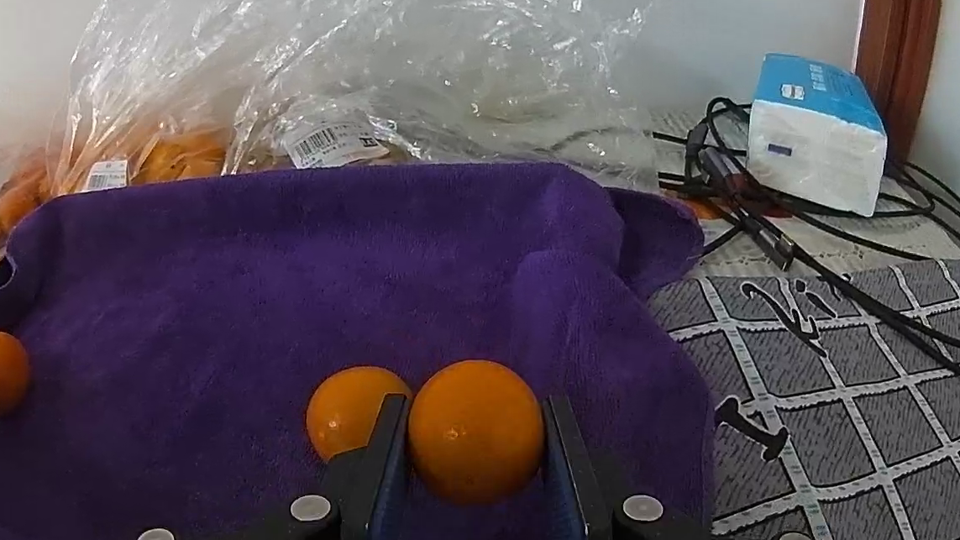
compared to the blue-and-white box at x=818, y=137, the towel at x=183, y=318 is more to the left in this shot.
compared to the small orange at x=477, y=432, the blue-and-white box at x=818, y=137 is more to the right in this shot.
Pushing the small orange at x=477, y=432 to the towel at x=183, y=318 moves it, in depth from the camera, farther
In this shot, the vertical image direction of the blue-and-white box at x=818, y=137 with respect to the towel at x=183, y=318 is up.
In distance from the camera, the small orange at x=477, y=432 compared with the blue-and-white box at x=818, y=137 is closer.
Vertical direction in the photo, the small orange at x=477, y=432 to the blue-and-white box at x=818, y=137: up.
